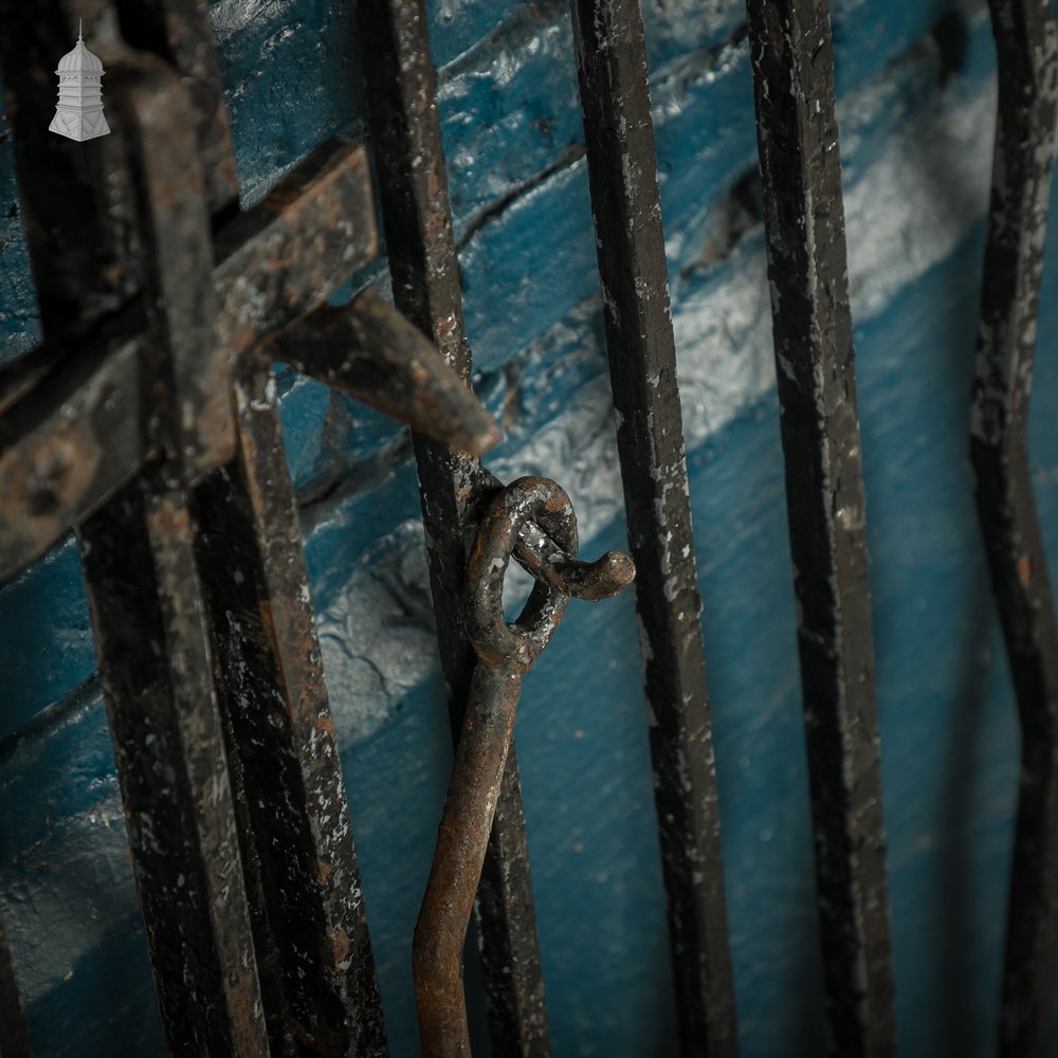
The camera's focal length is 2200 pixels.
The difference in camera distance, point (851, 831) minus point (405, 142), is 22 cm.
The difference in camera distance, the rusty metal loop at (494, 570) minus point (254, 381), is 8 cm.
The scene depth at point (145, 371) is 51 cm.
